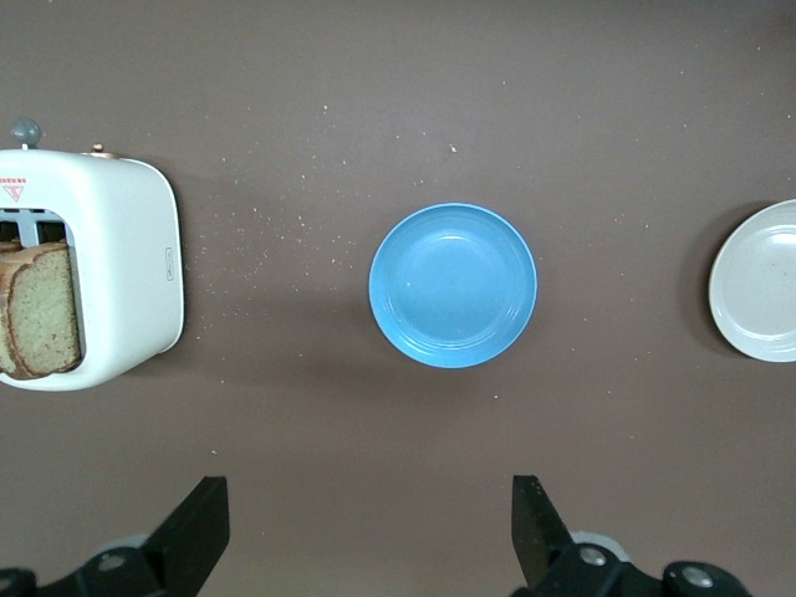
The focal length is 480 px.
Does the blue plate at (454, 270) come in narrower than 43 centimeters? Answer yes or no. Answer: yes
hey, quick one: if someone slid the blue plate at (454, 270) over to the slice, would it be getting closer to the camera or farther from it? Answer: closer
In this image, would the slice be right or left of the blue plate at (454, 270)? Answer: left
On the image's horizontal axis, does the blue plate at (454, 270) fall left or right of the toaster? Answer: right
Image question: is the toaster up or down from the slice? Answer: up
